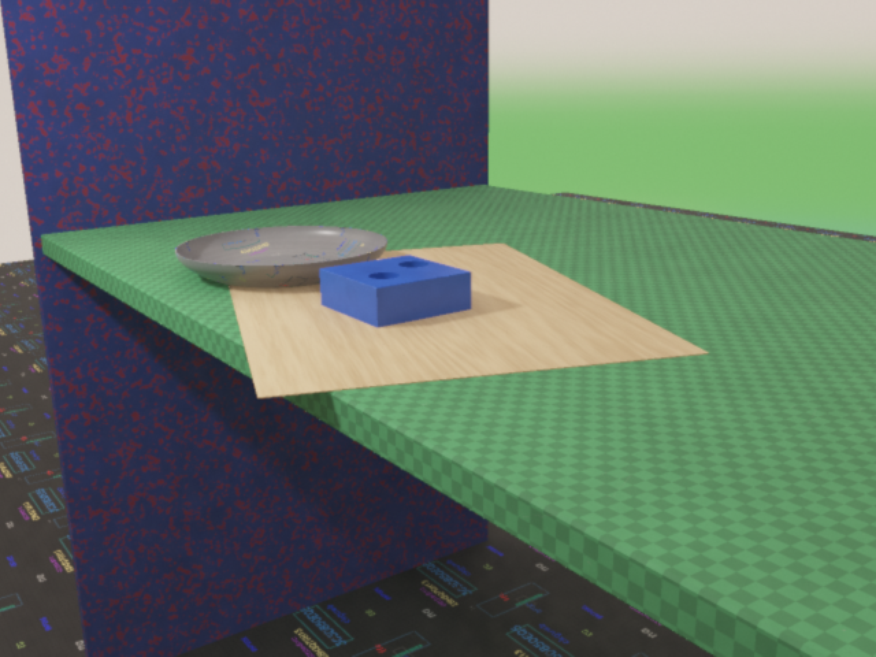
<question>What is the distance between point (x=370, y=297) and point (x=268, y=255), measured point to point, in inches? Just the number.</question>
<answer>13.6</answer>
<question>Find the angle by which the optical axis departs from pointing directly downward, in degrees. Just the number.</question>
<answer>74</answer>
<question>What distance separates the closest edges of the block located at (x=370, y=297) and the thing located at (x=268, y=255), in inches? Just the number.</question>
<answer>1.7</answer>
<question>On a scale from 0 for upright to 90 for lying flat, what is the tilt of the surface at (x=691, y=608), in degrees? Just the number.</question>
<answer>0</answer>
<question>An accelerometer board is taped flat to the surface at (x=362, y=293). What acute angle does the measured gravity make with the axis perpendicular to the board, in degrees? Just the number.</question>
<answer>90</answer>
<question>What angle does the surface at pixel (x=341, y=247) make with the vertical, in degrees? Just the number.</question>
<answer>57</answer>
